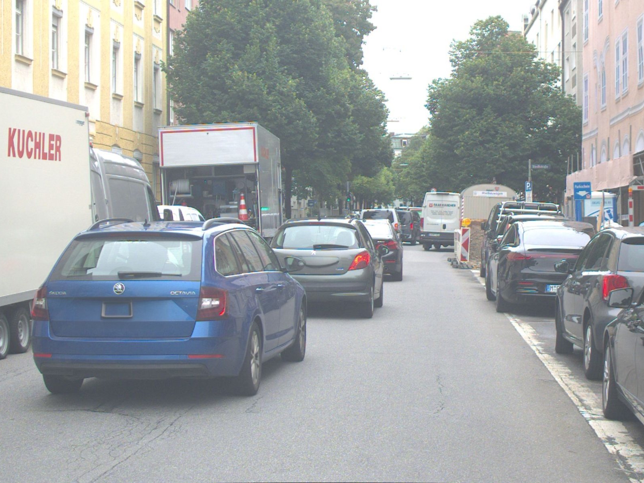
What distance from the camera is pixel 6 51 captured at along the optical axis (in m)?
35.6

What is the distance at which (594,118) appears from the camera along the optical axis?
198 feet

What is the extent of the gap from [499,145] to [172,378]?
5762cm

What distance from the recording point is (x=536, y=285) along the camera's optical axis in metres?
21.3

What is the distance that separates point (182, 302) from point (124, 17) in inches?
1558

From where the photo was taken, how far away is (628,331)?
33.6ft

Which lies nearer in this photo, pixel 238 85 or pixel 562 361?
pixel 562 361

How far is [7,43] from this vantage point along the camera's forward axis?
35638mm

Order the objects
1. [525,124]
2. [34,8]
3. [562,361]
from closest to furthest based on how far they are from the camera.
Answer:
[562,361] < [34,8] < [525,124]

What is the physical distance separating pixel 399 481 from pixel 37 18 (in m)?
32.8

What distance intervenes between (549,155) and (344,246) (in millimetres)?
49361

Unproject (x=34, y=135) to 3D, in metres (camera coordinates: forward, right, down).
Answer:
(15.32, -3.19, -1.17)

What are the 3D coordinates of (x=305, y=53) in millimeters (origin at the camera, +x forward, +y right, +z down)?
(53010, -620, -7192)

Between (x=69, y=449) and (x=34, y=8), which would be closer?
(x=69, y=449)

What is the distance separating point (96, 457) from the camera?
8819mm

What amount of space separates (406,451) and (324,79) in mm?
45533

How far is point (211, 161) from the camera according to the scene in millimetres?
34912

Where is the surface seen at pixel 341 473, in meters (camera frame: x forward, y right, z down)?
(8.24, 0.12, 1.37)

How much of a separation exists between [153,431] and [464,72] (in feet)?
205

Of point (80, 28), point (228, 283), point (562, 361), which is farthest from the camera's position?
point (80, 28)

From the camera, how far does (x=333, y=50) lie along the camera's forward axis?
53526 millimetres

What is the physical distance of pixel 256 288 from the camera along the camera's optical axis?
36.4 feet

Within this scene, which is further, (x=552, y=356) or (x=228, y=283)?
(x=552, y=356)
